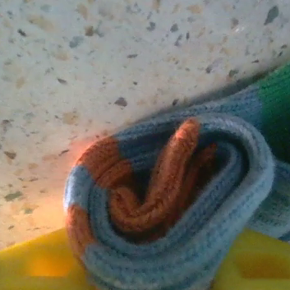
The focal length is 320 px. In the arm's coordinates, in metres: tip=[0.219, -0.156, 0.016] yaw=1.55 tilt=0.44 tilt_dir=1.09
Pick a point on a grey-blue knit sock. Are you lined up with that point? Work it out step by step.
Grey-blue knit sock: at (241, 164)
Spot straight below the gripper: (144, 210)
Error right in the image ≈ 0.017 m
Error up in the image ≈ 0.030 m
Image right, in the arm's axes = (cos(yaw), sin(yaw)) = (cos(1.55), sin(1.55)) = (0.021, 1.000)
Image up, in the arm's axes = (-sin(yaw), cos(yaw)) = (-1.000, 0.021)
Move = error right · image right + error up · image up = 0.017 · (0.021, 1.000) + 0.030 · (-1.000, 0.021) = (-0.030, 0.018) m
Goal = tip + move = (0.219, -0.156) + (-0.030, 0.018) = (0.189, -0.138) m
Distance to move = √((-0.030)² + 0.018²) = 0.035 m
Lined up (within 0.02 m)? 0.035 ≥ 0.02, so no
